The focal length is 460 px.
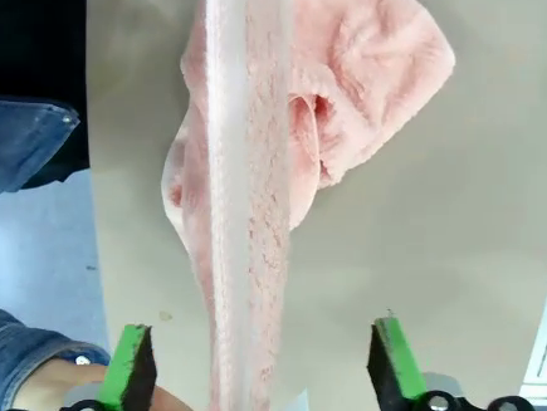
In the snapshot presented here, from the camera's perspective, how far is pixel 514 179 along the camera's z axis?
1.518 feet

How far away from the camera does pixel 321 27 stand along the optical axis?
459 mm

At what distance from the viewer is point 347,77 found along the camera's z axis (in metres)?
0.436

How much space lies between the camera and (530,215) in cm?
46.7

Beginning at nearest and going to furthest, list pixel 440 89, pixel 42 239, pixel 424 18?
pixel 424 18
pixel 440 89
pixel 42 239

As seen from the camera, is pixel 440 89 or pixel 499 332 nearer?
pixel 440 89

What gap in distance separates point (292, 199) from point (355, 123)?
104mm

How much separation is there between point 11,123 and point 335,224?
38.3cm

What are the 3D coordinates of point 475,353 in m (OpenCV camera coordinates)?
(0.258, 0.187, 0.521)

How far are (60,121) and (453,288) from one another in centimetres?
51.0

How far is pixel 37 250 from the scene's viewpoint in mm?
1772

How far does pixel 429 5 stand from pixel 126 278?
20.49 inches

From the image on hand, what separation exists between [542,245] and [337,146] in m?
0.277

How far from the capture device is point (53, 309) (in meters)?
1.827

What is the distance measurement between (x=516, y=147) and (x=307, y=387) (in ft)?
1.327

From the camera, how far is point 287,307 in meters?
0.561

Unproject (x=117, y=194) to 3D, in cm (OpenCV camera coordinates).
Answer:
(-20.7, -1.5, 58.4)

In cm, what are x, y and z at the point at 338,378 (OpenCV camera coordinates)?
(8.7, 23.0, 57.3)

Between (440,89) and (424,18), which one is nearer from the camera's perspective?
(424,18)

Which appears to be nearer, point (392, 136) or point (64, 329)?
point (392, 136)

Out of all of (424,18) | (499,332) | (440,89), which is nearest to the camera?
(424,18)

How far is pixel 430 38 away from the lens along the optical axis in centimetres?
43.1

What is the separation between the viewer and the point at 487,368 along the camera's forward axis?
20.52 inches
